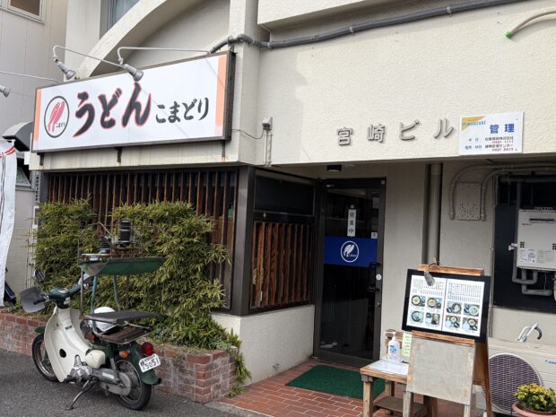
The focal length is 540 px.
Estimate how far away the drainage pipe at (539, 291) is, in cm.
473.4
